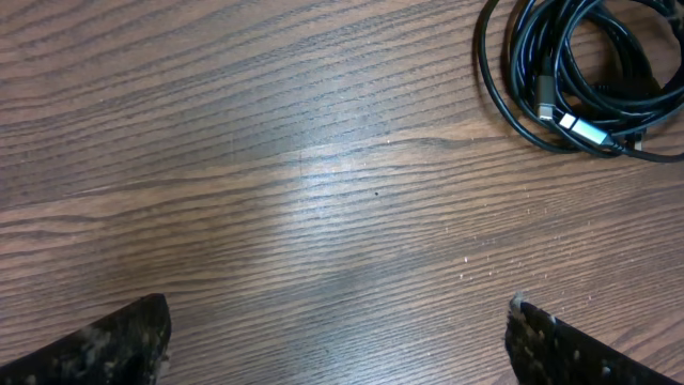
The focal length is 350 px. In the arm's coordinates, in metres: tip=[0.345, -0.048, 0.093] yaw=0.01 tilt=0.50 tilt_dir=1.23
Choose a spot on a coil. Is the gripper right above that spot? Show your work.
Coil: at (583, 80)
Going straight down, the gripper lands at: (306, 255)
Offset right in the image ≈ 0.161 m
Offset up in the image ≈ 0.104 m
Image right, in the arm's axes = (cos(yaw), sin(yaw)) = (cos(0.01), sin(0.01)) = (1.000, 0.010)
Image up, in the arm's axes = (-sin(yaw), cos(yaw)) = (-0.010, 1.000)
Move = offset right × image right + offset up × image up = 0.161 × (1.000, 0.010) + 0.104 × (-0.010, 1.000) = (0.160, 0.106) m
Target = tip + move = (0.345, -0.048) + (0.160, 0.106) = (0.505, 0.058) m
Length of the move = √(0.160² + 0.106²) = 0.192 m
Lined up (within 0.02 m)? 0.192 ≥ 0.02, so no
